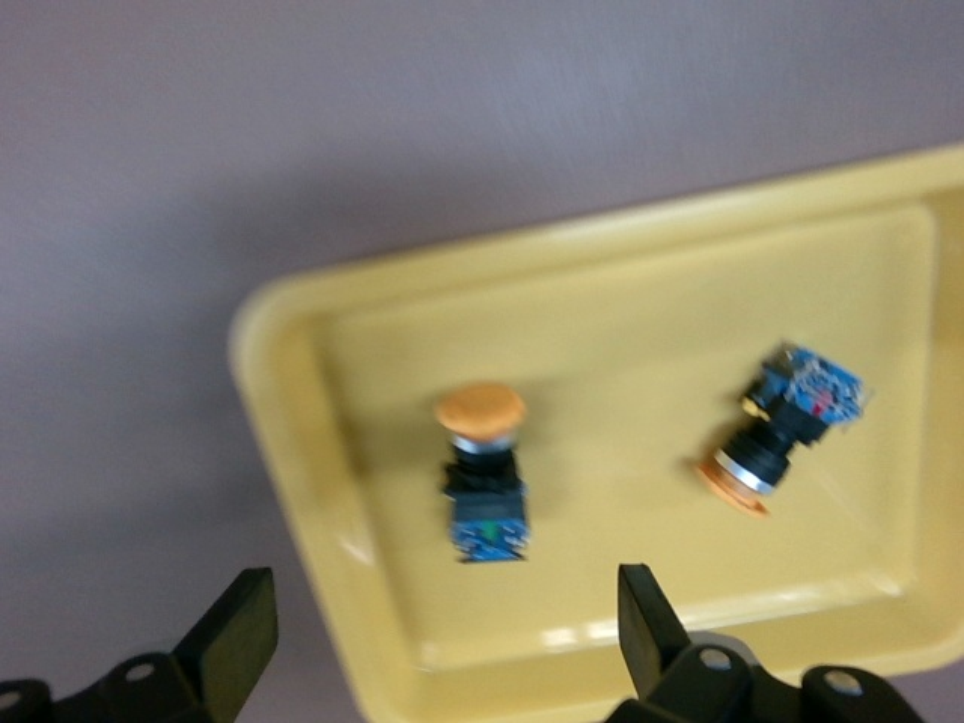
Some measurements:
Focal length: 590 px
- aligned with the yellow tray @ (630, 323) within 0.05 m?
- No
- Estimate how much forward motion is left before the fingertips draw even with the yellow tray.
- Around 0.110 m
